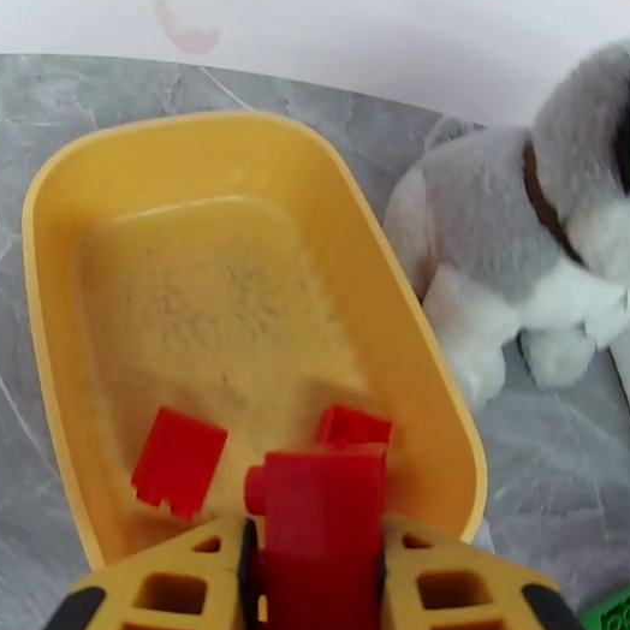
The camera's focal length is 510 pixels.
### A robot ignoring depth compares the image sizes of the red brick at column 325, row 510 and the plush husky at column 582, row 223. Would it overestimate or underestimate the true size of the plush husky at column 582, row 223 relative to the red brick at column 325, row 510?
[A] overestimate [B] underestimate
B

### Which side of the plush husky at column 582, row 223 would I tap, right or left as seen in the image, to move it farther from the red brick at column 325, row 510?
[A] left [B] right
A

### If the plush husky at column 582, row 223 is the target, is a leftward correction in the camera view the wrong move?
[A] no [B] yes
B

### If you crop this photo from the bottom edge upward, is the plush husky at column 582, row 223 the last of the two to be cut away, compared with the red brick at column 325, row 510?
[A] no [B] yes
B

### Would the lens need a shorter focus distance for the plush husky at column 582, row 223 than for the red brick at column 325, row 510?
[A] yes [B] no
B

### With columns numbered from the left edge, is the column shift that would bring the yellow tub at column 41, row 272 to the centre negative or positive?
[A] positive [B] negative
A

